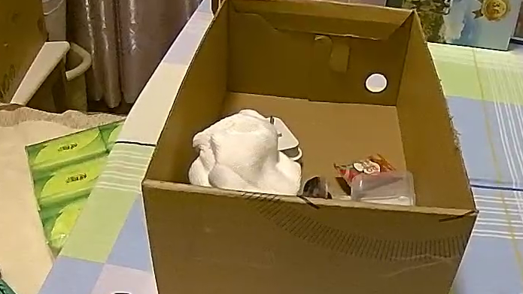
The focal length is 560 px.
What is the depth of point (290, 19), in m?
0.61
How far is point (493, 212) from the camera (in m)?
0.55
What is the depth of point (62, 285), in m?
0.41
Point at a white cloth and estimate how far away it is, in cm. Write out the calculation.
Location: (238, 149)
Edges: (192, 145), (284, 154)
Size in the image = sqrt((284 - 192)^2 + (154 - 145)^2) = 92 px
Actual size ≈ 7.2 cm
Distance from the camera = focal length * actual size / size in the image = 560 * 7.2 / 92 = 43.8 cm
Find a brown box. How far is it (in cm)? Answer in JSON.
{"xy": [342, 264], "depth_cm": 36.4}
